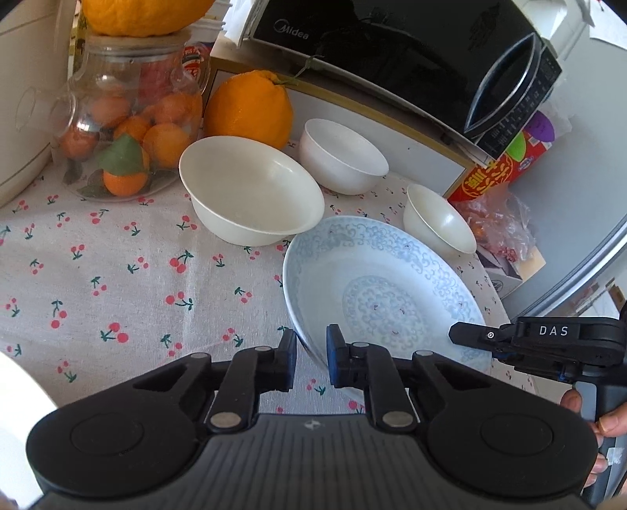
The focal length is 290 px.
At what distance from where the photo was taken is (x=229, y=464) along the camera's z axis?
45mm

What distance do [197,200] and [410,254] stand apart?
6.99 inches

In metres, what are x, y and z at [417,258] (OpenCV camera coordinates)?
(0.093, -0.007, 0.244)

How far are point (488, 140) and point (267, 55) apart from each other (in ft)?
1.223

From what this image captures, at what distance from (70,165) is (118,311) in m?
0.127

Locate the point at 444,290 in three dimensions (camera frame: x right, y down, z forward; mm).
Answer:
(116, 20, 235)

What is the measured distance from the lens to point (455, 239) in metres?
0.352

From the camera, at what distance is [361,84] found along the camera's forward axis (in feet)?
1.033

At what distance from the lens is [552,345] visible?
0.125 m

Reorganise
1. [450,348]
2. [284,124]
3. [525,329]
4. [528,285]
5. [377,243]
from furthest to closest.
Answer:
[528,285]
[284,124]
[377,243]
[450,348]
[525,329]

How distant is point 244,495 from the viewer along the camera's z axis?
38 millimetres

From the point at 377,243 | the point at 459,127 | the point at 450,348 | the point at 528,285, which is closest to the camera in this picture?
the point at 450,348

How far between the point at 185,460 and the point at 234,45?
459 mm

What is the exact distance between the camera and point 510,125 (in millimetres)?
362

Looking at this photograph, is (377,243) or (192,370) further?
(377,243)

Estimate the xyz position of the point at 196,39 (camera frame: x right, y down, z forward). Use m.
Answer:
(-0.112, -0.222, 0.204)

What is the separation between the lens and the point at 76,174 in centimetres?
16.5

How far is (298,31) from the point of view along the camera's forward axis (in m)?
0.236

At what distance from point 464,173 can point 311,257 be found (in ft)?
1.514

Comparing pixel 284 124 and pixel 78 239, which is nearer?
pixel 78 239

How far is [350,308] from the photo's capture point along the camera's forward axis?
0.670 feet

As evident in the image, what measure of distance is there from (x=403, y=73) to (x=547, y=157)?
2.089ft
